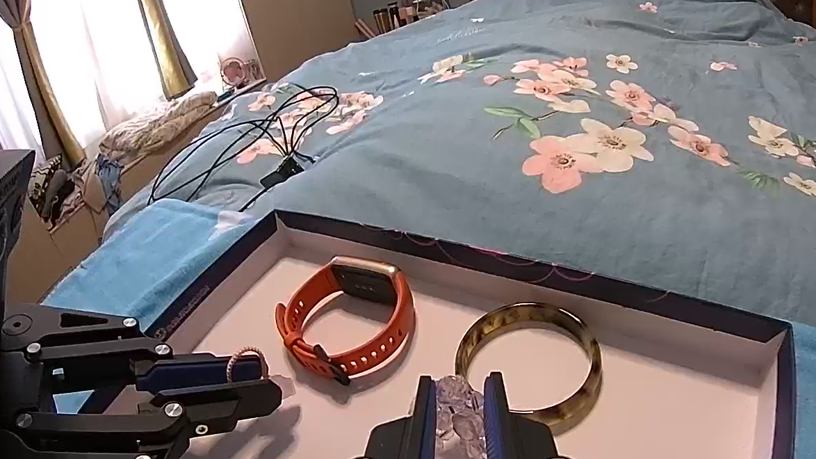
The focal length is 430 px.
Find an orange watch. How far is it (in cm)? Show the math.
Position in the image: (375, 282)
Edge pixels: (297, 361), (403, 274)
Apparent size = sqrt((403 - 297)**2 + (361 - 274)**2) = 137 px
Physical size ~ 6.5 cm
Distance from the camera = focal length * physical size / apparent size = 430 * 6.5 / 137 = 20.4 cm
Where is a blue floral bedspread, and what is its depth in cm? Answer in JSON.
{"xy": [657, 131], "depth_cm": 45.4}
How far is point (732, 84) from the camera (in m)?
0.635
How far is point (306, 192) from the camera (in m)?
0.479
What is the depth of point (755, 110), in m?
0.560
